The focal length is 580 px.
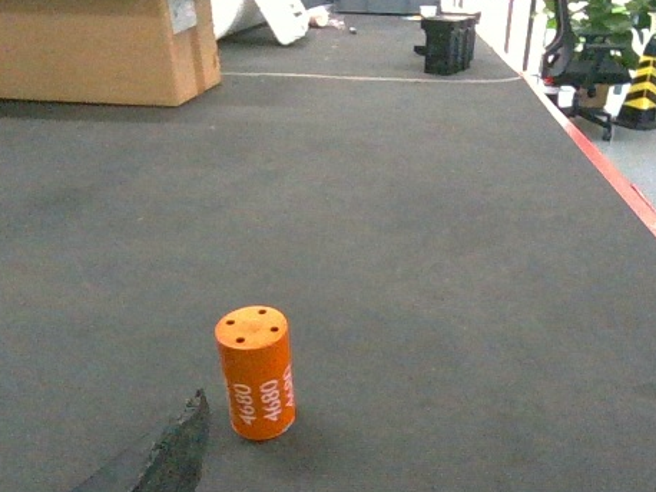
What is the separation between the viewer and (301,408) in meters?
0.408

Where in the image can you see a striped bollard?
(645, 78)

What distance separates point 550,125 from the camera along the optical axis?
1.087 m

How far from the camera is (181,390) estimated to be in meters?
0.429

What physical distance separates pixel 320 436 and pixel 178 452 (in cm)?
31.1

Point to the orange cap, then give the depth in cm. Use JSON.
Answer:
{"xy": [255, 375], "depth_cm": 35.4}

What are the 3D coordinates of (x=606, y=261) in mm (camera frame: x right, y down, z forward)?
(304, 17, 605)

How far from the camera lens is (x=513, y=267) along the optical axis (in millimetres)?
598

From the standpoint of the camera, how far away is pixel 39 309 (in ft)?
1.771

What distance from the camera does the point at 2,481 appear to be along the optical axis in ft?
1.187

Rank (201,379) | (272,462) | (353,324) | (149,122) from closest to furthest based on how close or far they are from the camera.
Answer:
(272,462) → (201,379) → (353,324) → (149,122)

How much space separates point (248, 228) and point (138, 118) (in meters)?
0.566

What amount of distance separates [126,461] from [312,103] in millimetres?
1209

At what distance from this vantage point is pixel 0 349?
0.485m

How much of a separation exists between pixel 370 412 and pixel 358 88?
1.095 m

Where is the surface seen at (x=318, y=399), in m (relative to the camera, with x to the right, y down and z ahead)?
(-0.006, 0.113, 0.415)

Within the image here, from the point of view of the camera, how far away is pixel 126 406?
1.368 feet

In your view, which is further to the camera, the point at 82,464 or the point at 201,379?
the point at 201,379
